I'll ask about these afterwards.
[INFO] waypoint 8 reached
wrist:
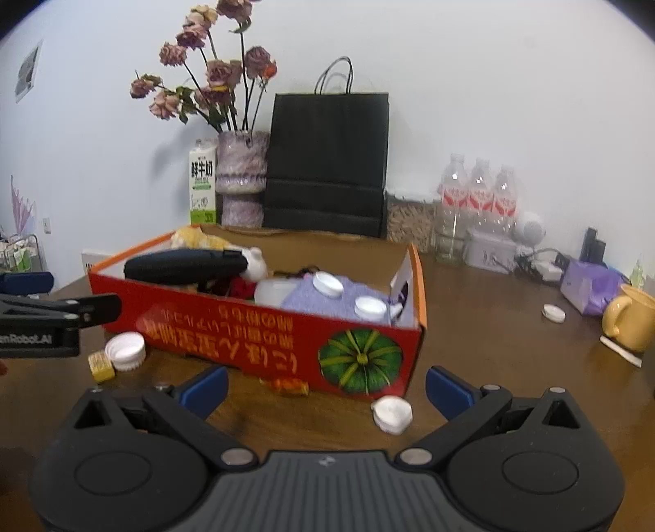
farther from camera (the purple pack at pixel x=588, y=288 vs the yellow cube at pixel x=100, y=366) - The purple pack
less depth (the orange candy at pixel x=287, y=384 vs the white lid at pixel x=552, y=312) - The orange candy
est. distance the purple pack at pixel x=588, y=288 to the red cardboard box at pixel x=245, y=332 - 54 centimetres
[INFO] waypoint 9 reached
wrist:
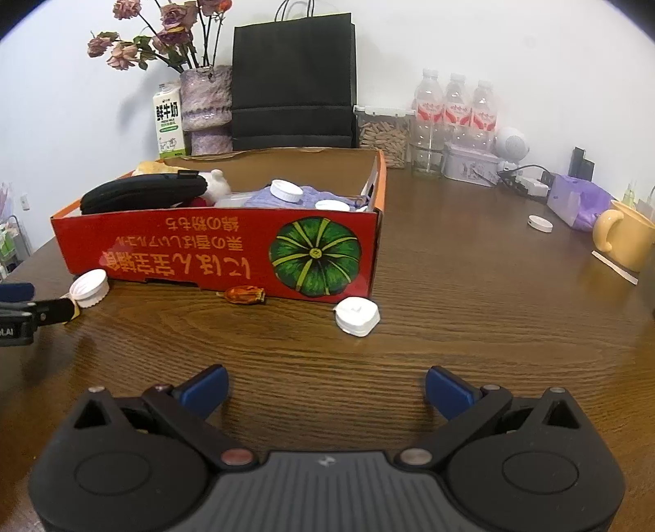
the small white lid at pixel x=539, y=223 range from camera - 35 centimetres
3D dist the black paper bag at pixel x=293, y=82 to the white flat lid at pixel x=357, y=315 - 53 centimetres
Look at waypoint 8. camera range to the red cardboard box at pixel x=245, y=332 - 22 centimetres
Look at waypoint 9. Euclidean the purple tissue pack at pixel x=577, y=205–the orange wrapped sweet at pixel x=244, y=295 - 51 centimetres
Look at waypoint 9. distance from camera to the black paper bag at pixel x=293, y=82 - 49 centimetres
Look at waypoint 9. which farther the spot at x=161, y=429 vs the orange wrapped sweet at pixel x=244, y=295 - The orange wrapped sweet at pixel x=244, y=295
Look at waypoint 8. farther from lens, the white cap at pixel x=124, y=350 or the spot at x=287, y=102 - The spot at x=287, y=102
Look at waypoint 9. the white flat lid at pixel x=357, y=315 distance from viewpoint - 19 centimetres
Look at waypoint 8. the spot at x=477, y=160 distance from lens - 59 centimetres
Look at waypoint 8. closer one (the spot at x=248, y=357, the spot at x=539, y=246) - The spot at x=248, y=357
